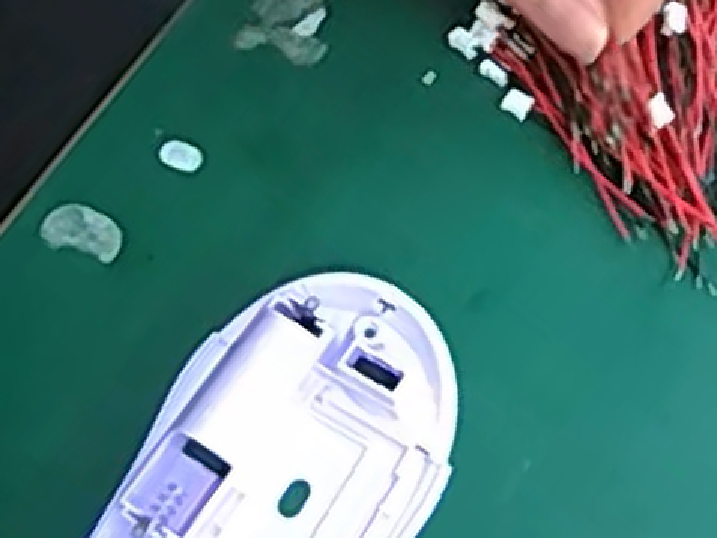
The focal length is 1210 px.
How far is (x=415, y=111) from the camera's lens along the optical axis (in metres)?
0.305

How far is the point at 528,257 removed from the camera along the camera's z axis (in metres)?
0.286

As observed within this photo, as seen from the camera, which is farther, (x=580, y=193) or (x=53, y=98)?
(x=53, y=98)

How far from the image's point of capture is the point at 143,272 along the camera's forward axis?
0.976 feet

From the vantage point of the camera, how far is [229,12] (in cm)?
31.9

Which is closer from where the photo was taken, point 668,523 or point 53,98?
point 668,523

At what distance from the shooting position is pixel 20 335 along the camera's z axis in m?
0.297

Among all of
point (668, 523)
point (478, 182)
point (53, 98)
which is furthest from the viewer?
point (53, 98)

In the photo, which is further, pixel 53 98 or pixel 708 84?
pixel 53 98

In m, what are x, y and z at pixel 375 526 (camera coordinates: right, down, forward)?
(0.004, 0.056, 0.268)

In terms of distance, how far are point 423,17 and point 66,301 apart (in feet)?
0.367

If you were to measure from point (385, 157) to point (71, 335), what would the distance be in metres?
0.084

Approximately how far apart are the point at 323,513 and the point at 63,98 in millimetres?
210

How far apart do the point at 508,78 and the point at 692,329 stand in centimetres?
7.8

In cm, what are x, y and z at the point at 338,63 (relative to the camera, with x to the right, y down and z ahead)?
(-0.5, -5.3, 31.2)

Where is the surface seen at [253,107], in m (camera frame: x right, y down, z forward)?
(-0.026, -0.041, 0.311)

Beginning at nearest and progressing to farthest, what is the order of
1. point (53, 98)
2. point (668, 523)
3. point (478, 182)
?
point (668, 523) < point (478, 182) < point (53, 98)

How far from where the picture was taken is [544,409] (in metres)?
0.276

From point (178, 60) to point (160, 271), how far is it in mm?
57

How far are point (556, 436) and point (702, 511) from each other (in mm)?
37

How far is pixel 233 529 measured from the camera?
0.892 feet

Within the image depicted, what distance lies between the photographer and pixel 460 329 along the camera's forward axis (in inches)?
11.11

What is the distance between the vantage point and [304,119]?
309mm
